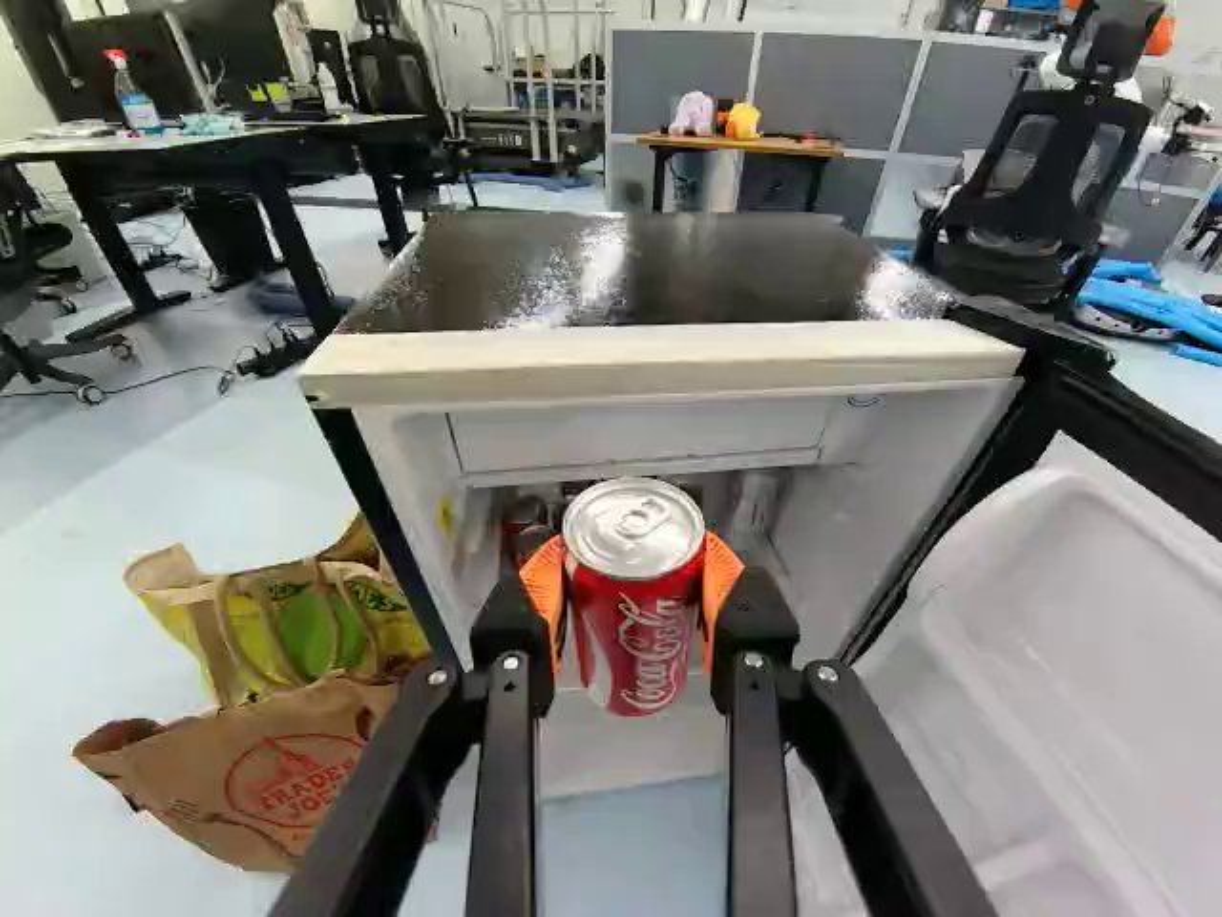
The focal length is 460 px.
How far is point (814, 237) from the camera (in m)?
0.488
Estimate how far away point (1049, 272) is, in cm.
149.4
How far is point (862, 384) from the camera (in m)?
0.282
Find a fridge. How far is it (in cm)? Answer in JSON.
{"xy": [982, 526], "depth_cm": 27.1}
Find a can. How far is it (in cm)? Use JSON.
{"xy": [634, 530], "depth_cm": 18.1}
